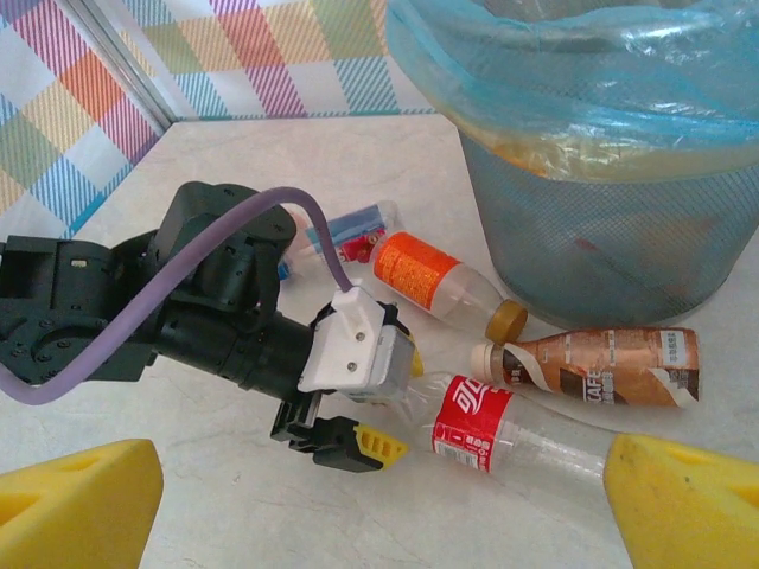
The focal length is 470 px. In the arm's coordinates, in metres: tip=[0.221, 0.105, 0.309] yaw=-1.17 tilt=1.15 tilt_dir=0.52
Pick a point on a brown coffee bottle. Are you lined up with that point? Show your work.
Brown coffee bottle: pixel (593, 368)
Spot straight below the gripper: below the image
Offset right in the image ≈ 0.099 m
Offset up in the image ≈ 0.135 m
Image right, in the arm's axes = (cos(yaw), sin(yaw)) = (cos(-1.17), sin(-1.17)) = (0.390, -0.921)
Image up, in the arm's axes = (-sin(yaw), cos(yaw)) = (0.921, 0.390)
Move = offset right × image right + offset up × image up = 0.099 × (0.390, -0.921) + 0.135 × (0.921, 0.390) = (0.163, -0.039) m
New position = tip + move = (0.221, 0.105) + (0.163, -0.039) = (0.384, 0.066) m
Length of the move = √(0.163² + (-0.039)²) = 0.168 m
Lined up (within 0.02 m)? 0.168 ≥ 0.02, so no
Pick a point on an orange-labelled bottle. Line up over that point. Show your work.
Orange-labelled bottle: pixel (434, 280)
Spot straight below the gripper: below the image
Offset right in the image ≈ -0.010 m
Offset up in the image ≈ 0.239 m
Image right, in the arm's axes = (cos(yaw), sin(yaw)) = (cos(-1.17), sin(-1.17)) = (0.390, -0.921)
Image up, in the arm's axes = (-sin(yaw), cos(yaw)) = (0.921, 0.390)
Move = offset right × image right + offset up × image up = -0.010 × (0.390, -0.921) + 0.239 × (0.921, 0.390) = (0.216, 0.102) m
New position = tip + move = (0.221, 0.105) + (0.216, 0.102) = (0.437, 0.207) m
Length of the move = √(0.216² + 0.102²) = 0.239 m
Lined up before moving (within 0.02 m)? 0.239 ≥ 0.02, so no
